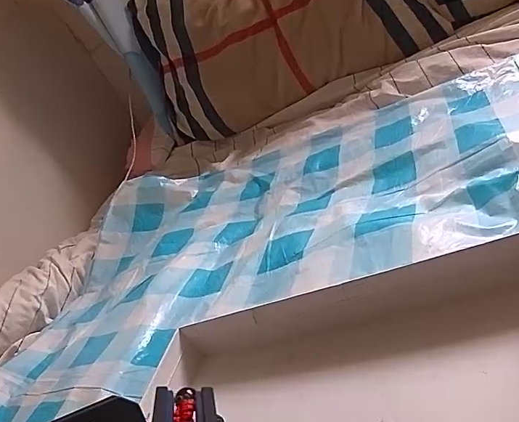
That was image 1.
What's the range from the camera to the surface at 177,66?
~95.4 centimeters.
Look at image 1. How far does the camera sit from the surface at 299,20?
~81.7 centimeters.
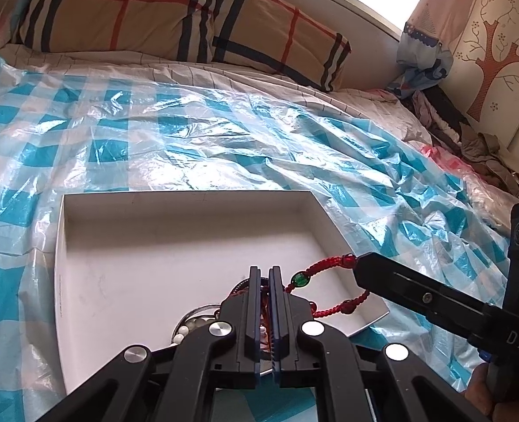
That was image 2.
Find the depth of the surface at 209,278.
~24.7 centimeters.
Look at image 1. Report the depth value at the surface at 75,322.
~61.7 centimeters.
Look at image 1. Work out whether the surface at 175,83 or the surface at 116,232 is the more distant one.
The surface at 175,83.
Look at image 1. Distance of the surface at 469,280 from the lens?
~25.5 centimeters.
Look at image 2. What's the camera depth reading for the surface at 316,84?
~96.4 centimeters.
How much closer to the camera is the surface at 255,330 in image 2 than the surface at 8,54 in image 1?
95.9 centimeters.
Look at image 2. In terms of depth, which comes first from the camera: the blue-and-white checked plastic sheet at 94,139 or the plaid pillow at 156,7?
The blue-and-white checked plastic sheet.
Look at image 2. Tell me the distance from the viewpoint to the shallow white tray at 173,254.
~25.1 centimeters.
